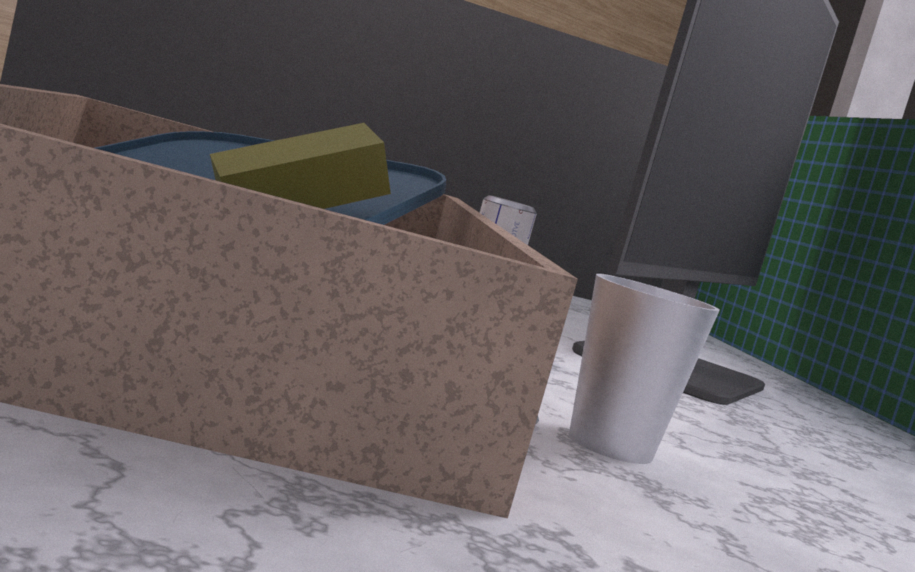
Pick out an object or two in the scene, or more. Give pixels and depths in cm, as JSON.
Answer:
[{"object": "monitor", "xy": [723, 154], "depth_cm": 97.4}, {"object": "cup", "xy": [635, 366], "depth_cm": 62.3}]

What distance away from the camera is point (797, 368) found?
1.318 m

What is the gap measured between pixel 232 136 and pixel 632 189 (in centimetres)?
38.2

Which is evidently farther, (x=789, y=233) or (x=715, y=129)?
(x=789, y=233)

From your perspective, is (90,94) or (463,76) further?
(463,76)

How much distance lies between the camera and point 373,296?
45.0cm

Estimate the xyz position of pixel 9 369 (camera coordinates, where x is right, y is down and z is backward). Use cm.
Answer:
(-20.0, 3.7, -44.0)

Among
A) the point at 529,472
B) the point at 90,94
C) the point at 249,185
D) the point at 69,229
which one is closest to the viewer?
the point at 69,229

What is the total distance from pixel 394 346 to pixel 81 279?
0.465 feet

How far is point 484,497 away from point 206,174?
441mm

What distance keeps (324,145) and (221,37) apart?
0.788m

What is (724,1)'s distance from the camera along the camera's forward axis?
2.738 feet

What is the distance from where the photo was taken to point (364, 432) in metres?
0.459

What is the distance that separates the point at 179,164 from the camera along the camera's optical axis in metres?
0.824

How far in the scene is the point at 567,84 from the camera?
1.512 meters

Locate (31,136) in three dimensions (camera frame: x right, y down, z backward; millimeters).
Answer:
(-184, -65, -426)

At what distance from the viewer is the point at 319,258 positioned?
0.445 m

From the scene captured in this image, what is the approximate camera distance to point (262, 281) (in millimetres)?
444
